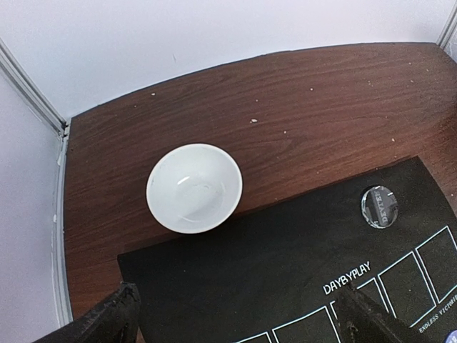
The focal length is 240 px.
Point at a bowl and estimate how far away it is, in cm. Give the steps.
Pixel: (194, 187)
Endpoints: (146, 188), (241, 188)
Span in pixels = 241 - 146 = 95 px
Physical span ~ 11.7 cm
Distance = focal length * physical span / span in pixels = 240 * 11.7 / 95 = 29.6 cm
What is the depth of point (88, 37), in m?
0.328
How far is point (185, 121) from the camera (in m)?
0.399
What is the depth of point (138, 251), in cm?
29.5
